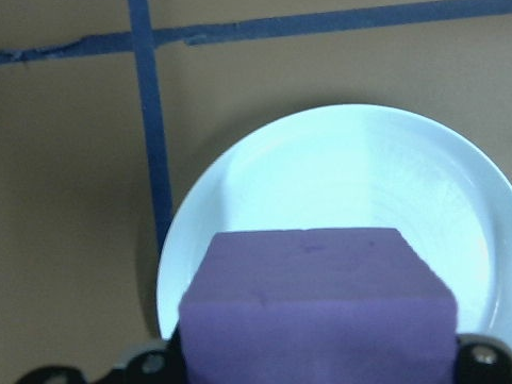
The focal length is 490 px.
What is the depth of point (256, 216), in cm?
25.0
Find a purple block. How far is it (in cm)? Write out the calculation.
Pixel: (335, 304)
Edges: (180, 306), (456, 306)
Apparent size = 456 - 180 = 276 px
Physical size: about 6.3 cm
Distance from the camera = focal length * physical size / apparent size = 490 * 6.3 / 276 = 11.2 cm
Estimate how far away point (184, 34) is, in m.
0.248
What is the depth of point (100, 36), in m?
0.246
